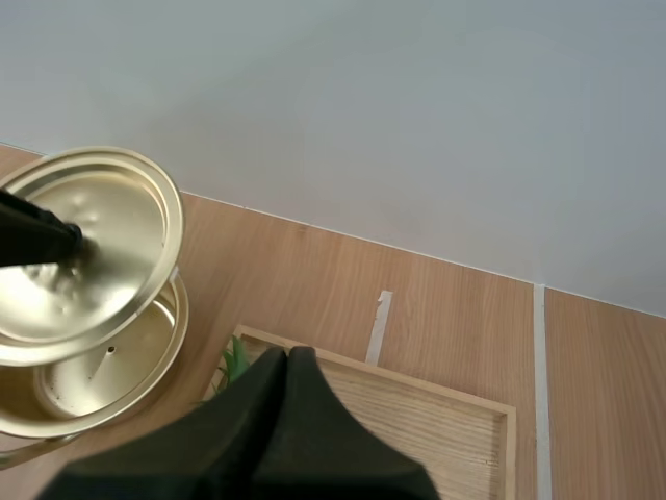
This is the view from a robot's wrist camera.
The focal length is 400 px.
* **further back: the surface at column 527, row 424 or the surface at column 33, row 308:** the surface at column 527, row 424
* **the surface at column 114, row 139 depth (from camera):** 438mm
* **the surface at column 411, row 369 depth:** 386mm
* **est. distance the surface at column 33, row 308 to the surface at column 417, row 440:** 307mm
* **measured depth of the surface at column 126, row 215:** 295mm
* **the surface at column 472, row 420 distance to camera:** 354mm
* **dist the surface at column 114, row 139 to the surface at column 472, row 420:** 461mm
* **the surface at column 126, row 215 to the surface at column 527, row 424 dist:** 382mm
